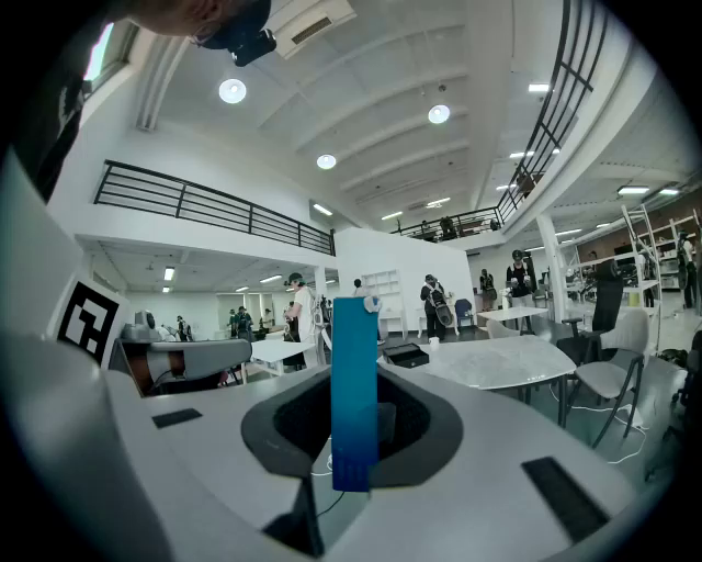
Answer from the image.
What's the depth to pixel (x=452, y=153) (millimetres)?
4966 mm

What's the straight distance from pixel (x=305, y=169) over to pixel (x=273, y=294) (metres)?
5.388 m

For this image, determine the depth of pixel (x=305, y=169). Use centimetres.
516.0 cm

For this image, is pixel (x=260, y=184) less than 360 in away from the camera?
yes

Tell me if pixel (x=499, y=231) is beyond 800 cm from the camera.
no

